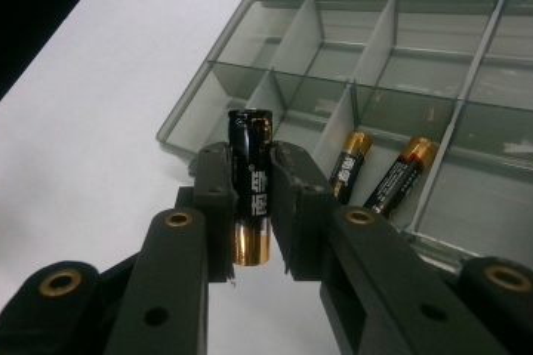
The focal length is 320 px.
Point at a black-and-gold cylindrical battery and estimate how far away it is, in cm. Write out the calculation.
Position in the image: (249, 120)
Endpoints: (250, 110), (250, 265)
Size in pixels = 265 - 110 = 155 px
Physical size: about 4.8 cm
Distance from the camera = focal length * physical size / size in pixels = 320 * 4.8 / 155 = 9.9 cm
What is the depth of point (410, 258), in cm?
6.1
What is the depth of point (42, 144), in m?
0.32
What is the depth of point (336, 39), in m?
0.23
